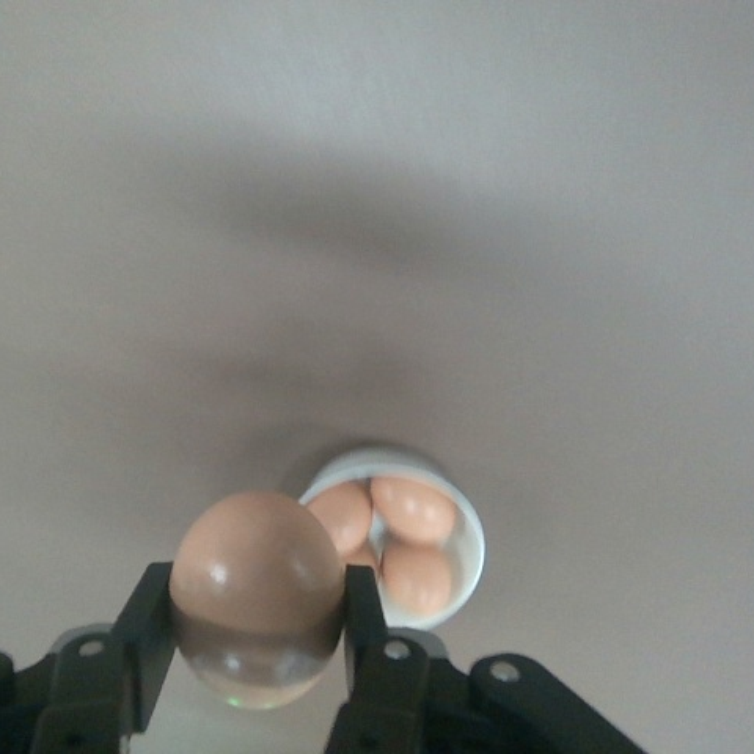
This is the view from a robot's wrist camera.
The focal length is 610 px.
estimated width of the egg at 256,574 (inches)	1.5
